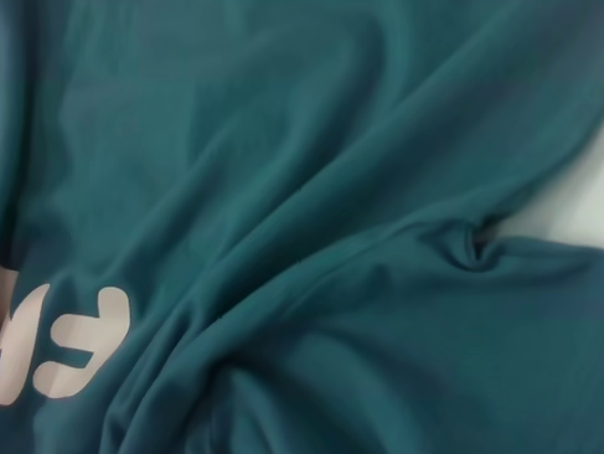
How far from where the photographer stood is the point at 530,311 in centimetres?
21.9

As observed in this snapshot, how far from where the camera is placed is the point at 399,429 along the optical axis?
0.723 feet

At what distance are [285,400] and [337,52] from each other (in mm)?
127

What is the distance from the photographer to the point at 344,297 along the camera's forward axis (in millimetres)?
241

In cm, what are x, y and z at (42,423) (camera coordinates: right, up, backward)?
(-9.6, -7.3, -28.2)

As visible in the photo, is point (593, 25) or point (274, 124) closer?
point (593, 25)

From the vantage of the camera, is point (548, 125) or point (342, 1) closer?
point (548, 125)

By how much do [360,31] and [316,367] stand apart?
0.12 meters

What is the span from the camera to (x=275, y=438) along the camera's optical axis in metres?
0.23

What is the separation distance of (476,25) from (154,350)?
6.26 inches

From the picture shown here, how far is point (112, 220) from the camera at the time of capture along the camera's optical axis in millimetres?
302

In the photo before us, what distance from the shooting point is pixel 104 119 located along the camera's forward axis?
12.62 inches

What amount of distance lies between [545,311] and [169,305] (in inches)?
5.18

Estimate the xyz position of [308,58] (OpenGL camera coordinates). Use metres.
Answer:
(0.002, 0.063, -0.282)

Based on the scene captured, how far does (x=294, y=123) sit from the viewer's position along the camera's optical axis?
0.28 m

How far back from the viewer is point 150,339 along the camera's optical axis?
27.5 cm

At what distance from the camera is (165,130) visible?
0.30 metres

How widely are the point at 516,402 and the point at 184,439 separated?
10.8 cm

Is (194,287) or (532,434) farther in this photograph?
(194,287)

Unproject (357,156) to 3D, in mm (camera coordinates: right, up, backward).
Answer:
(19, 24, -258)

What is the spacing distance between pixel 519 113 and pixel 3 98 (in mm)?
220
